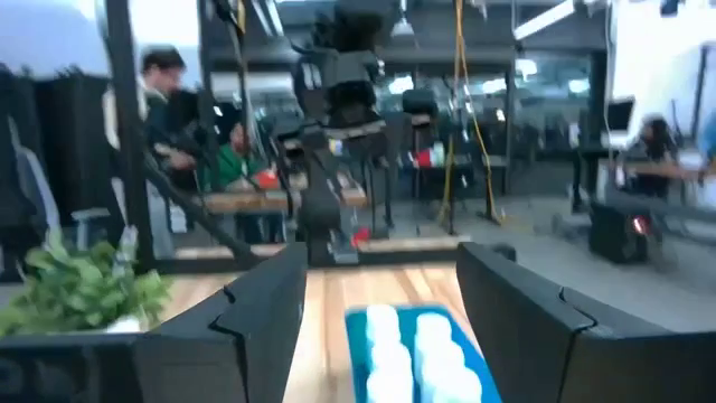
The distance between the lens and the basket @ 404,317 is 0.4 m.
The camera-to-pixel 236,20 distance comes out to 2.6 m.
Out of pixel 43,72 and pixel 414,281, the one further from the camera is pixel 43,72.
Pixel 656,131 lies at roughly 3.3 m from the camera.
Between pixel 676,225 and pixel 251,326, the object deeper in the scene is pixel 676,225.
